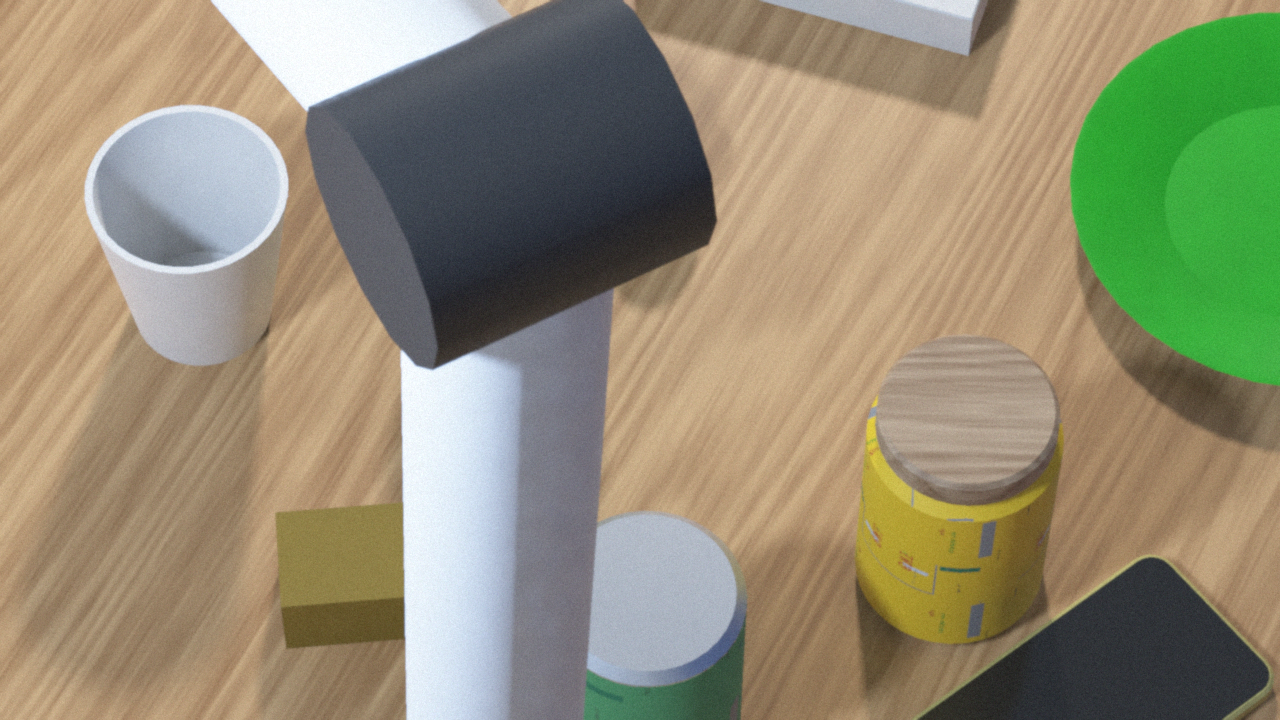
Question: How far is the cup at column 191, row 217 from me, looking through this camera in feet?
Answer: The cup at column 191, row 217 is at a depth of 6.1 feet.

Question: Looking at this photo, what's the depth of the jar at column 958, row 488 in feet?
Answer: Relative to the camera, the jar at column 958, row 488 sits at a depth of 5.5 feet.

Question: whether the can at column 664, row 622 is farther from the viewer than the point at column 791, row 57
Answer: no

Question: How long would a straight line from the jar at column 958, row 488 to the cup at column 191, row 217 be in feet?
Answer: The actual distance between the jar at column 958, row 488 and the cup at column 191, row 217 is close to 1.2 feet.

